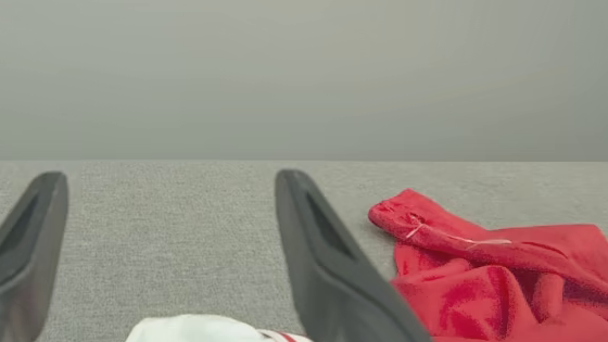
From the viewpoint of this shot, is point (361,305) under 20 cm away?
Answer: yes
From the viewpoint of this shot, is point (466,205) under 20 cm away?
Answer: no
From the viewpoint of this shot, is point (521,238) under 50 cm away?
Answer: yes
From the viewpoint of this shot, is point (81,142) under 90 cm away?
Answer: yes
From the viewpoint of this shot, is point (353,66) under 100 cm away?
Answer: yes
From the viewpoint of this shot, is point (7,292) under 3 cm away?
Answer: no
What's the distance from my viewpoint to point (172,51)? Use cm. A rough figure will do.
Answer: 61 cm
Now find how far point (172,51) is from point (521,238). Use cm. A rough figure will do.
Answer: 42 cm
